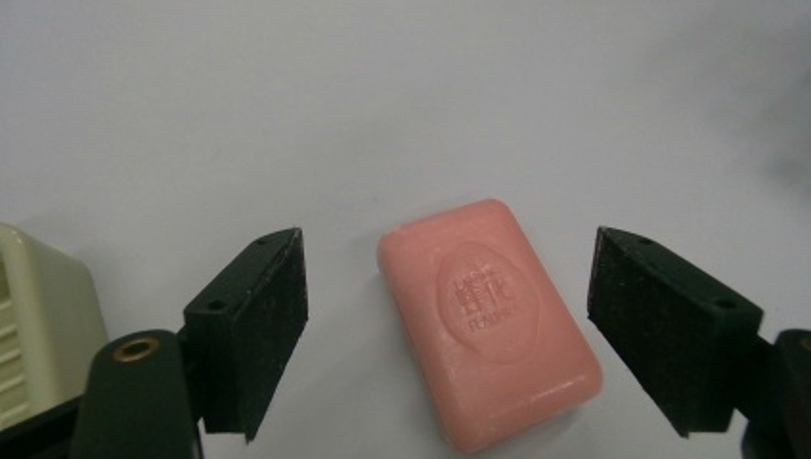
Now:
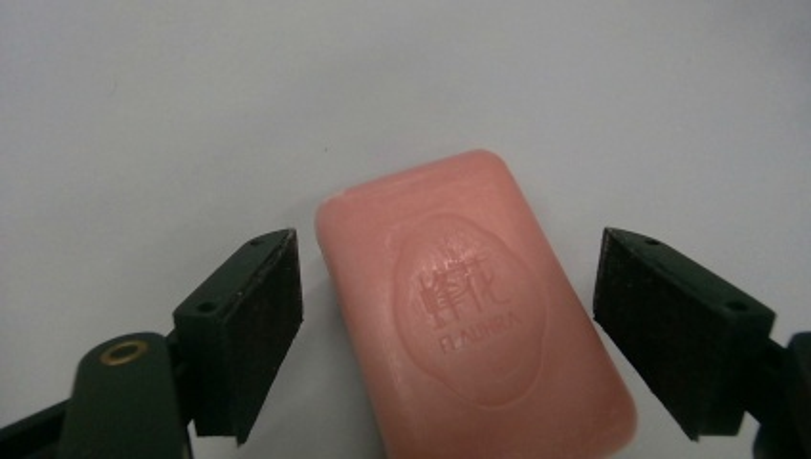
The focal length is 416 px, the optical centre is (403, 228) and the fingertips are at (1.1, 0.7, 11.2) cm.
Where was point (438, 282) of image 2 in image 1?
[466, 285]
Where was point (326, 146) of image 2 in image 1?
[374, 196]
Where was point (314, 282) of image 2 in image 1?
[373, 292]
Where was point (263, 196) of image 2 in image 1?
[334, 230]
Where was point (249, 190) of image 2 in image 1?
[325, 225]
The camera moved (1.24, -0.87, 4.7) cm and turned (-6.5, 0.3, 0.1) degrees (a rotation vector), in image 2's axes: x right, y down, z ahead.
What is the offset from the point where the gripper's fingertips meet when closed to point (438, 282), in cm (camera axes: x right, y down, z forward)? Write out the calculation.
Same point in image 1: (466, 285)
Lens distortion: small
Without the rotation = (466, 285) rotated by (6.5, -0.3, -0.1) degrees = (463, 237)
Parallax in y = 237 − 282 = -45 px
Pixels from centre = 237 − 228 = 9 px
Depth = (focal length × move down − pixels from centre × move ahead) / parallax = (416 × (-0.87) − 9 × 4.7) / (-45) = (-361.92 − 42.3) / (-45) = -404.22 / (-45) = 9.0 cm
Right of the camera = (x − centre x) × depth / focal length = (438 − 403) × 9.0 / 416 = 0.8 cm
Down from the camera = (y − centre y) × depth / focal length = (282 − 228) × 9.0 / 416 = 1.2 cm
Offset = (right, down, depth) − fingertips = (0.8, 1.2, 9.0) − (1.1, 0.7, 11.2) = (-0.3, 0.5, -2.2) cm
Is that point where the fingertips would close? yes
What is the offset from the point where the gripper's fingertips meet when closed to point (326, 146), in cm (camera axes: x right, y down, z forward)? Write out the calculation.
Same point in image 1: (374, 196)
Lens distortion: small
Without the rotation = (374, 196) rotated by (6.5, -0.3, -0.1) degrees = (371, 148)
Parallax in x = 371 − 326 = 45 px
Pixels from centre = 371 − 403 = -32 px
Depth = (focal length × move right − pixels from centre × move ahead) / parallax = (416 × 1.24 − (-32) × 4.7) / 45 = (515.84 − (-150.4)) / 45 = 666.24 / 45 = 14.8 cm
Right of the camera = (x − centre x) × depth / focal length = (326 − 403) × 14.8 / 416 = -2.7 cm
Down from the camera = (y − centre y) × depth / focal length = (146 − 228) × 14.8 / 416 = -2.9 cm
Offset = (right, down, depth) − fingertips = (-2.7, -2.9, 14.8) − (1.1, 0.7, 11.2) = (-3.8, -3.6, 3.6) cm
Is that point where the fingertips would close? no
